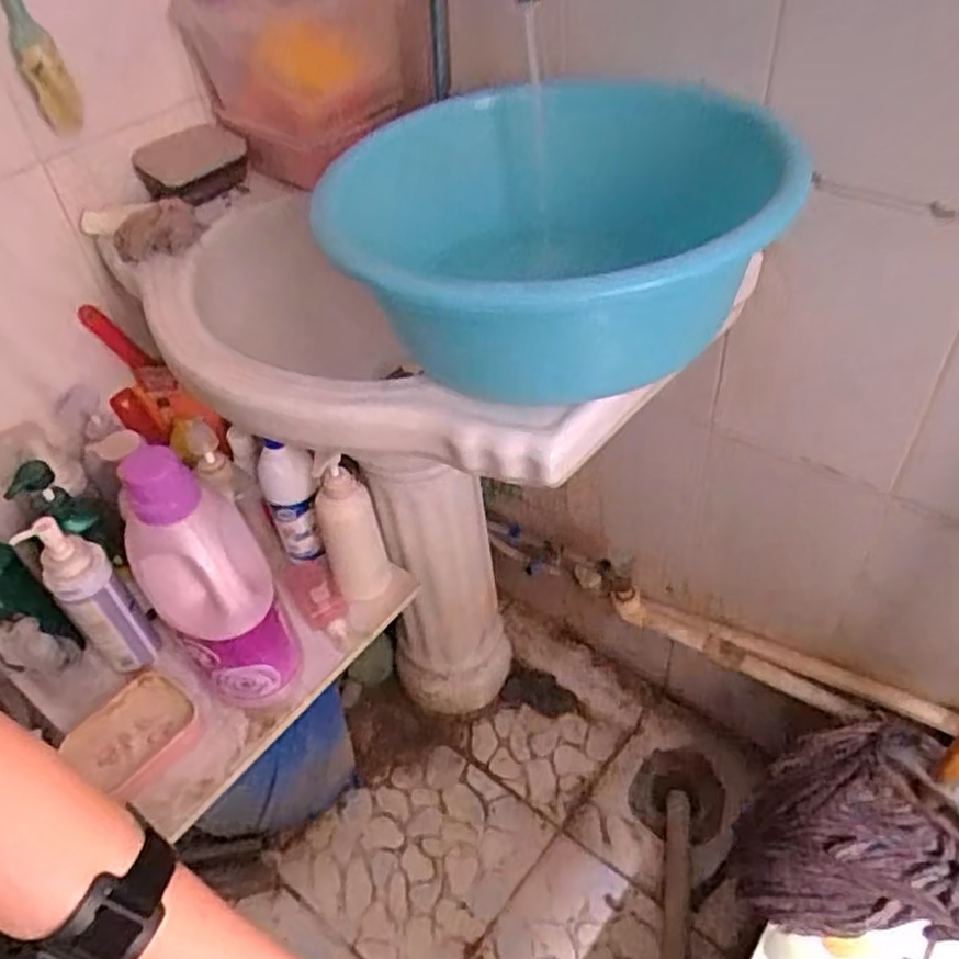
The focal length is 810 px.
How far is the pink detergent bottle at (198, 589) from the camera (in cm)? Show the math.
Opposite edges: (129, 453), (275, 697)
Real span ≈ 28.2 cm
Span in the image = sqrt((275 - 129)^2 + (697 - 453)^2) = 284 px
Depth = focal length * real span / span in the image = 810 * 28.2 / 284 = 80.4 cm
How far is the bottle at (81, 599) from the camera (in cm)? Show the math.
Opposite edges: (37, 520), (151, 666)
Real span ≈ 19.6 cm
Span in the image = sqrt((151 - 37)^2 + (666 - 520)^2) = 185 px
Depth = focal length * real span / span in the image = 810 * 19.6 / 185 = 85.8 cm
